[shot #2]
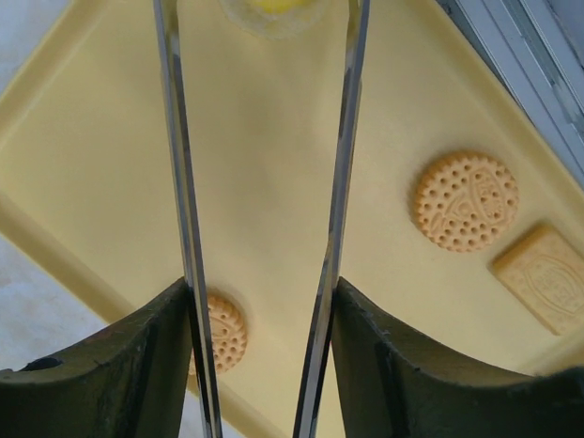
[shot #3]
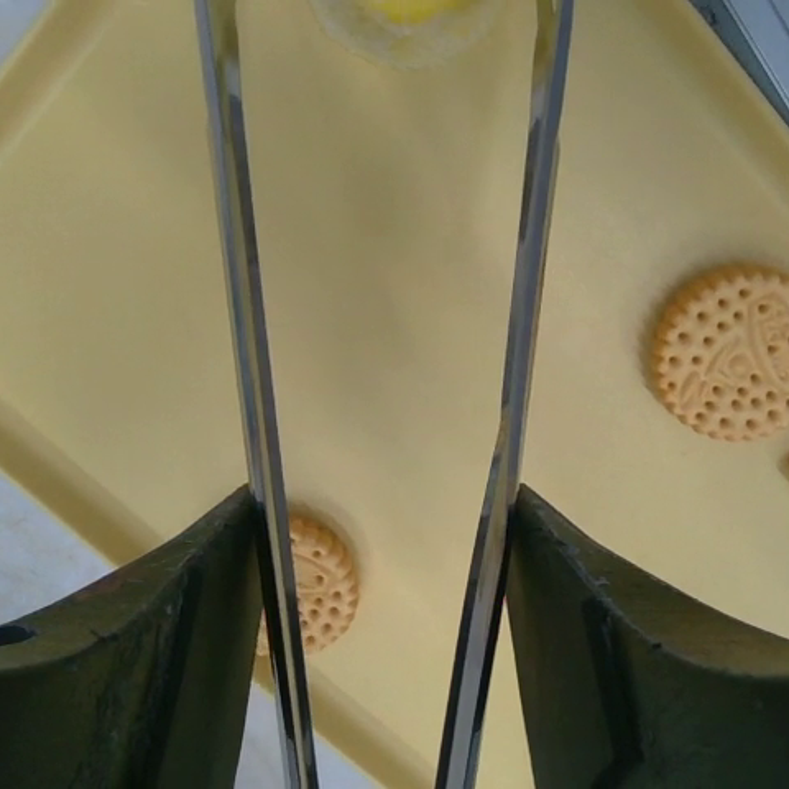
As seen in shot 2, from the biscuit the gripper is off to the left.
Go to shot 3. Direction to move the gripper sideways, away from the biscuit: left.
